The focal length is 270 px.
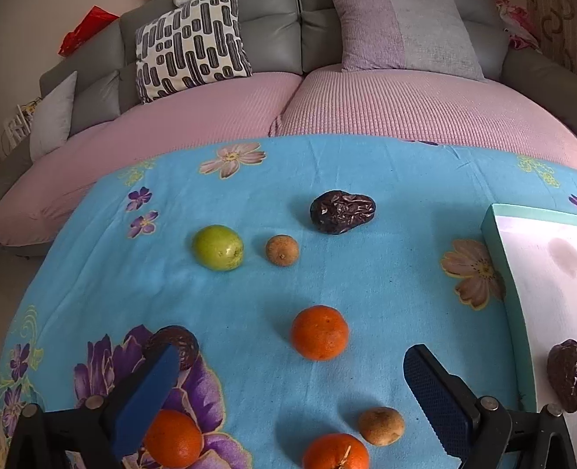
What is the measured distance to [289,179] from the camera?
28.9cm

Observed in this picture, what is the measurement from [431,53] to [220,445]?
824 mm

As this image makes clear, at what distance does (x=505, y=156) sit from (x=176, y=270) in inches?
17.24

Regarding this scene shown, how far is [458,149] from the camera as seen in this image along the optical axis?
0.297 m

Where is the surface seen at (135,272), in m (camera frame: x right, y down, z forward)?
(-0.150, 0.034, 0.233)

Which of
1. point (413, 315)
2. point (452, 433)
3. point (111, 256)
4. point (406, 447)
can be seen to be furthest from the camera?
point (111, 256)

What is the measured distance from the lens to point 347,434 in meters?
0.111

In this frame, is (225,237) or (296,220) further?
(296,220)

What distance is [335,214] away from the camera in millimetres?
212

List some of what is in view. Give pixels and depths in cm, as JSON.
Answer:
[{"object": "orange", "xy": [319, 332], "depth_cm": 14.7}, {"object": "green-rimmed white tray", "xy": [501, 259], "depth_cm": 15.9}, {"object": "green fruit", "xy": [218, 247], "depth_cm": 21.0}]

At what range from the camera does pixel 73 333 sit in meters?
0.189

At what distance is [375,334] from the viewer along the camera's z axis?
16.4cm

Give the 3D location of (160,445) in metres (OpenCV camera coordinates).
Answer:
(-0.075, 0.118, 0.107)

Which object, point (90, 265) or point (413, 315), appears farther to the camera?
point (90, 265)

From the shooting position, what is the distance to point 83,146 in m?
0.641

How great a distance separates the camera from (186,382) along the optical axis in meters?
0.157

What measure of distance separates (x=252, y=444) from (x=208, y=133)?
18.60 inches

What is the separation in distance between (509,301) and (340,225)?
0.147 metres
